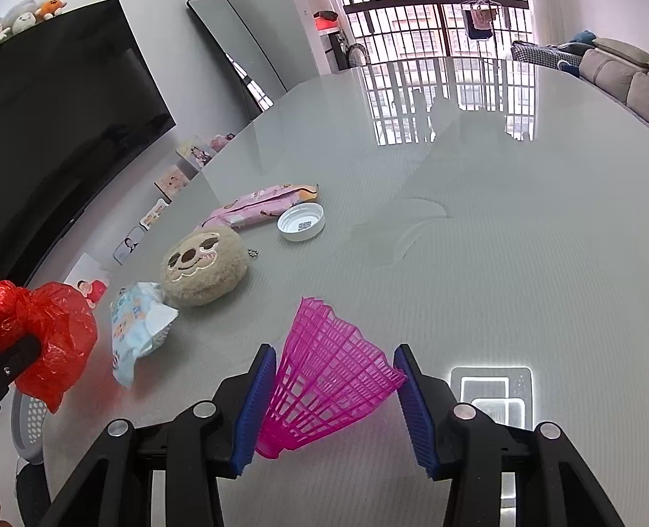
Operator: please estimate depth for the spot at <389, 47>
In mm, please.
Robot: Roughly 2899 mm.
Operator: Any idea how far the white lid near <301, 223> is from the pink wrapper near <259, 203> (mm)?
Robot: Best guess: 51 mm.
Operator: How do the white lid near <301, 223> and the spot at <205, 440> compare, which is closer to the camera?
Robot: It's the spot at <205, 440>.
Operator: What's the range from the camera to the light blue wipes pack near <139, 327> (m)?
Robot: It's about 0.173 m away.
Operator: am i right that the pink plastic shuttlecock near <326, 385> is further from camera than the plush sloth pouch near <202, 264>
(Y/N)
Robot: N
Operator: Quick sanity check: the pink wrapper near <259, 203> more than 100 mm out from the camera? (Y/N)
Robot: Y
